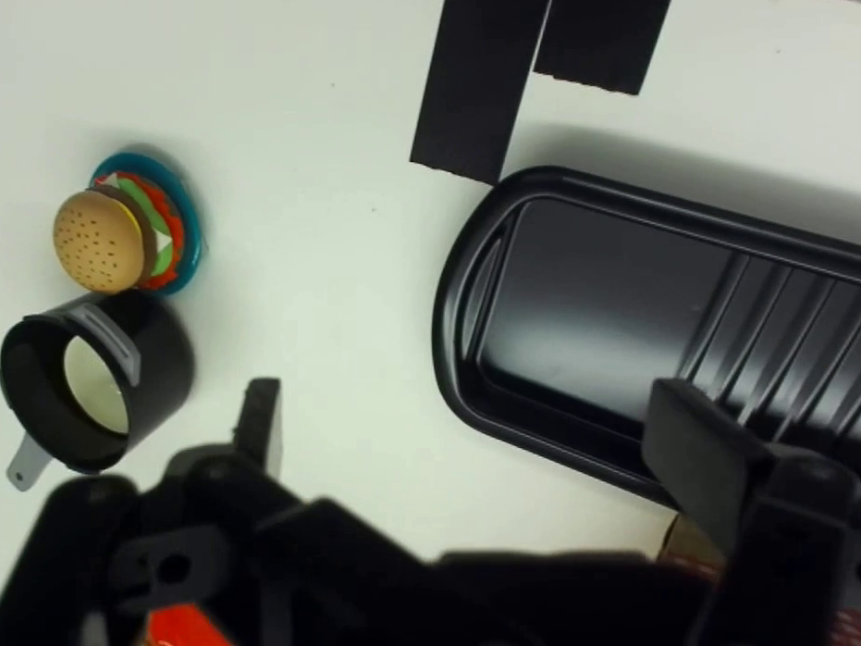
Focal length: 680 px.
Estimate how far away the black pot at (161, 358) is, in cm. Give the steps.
Physical size ≈ 13.4 cm
Edge pixels: (6, 403), (194, 360)
Size in pixels = √((194 - 6)² + (403 - 360)²) = 193 px
Depth = focal length × physical size / size in pixels = 680 × 13.4 / 193 = 47.2 cm
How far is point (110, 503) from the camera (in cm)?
10.6
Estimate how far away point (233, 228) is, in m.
0.45
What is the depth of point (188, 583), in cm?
11.6
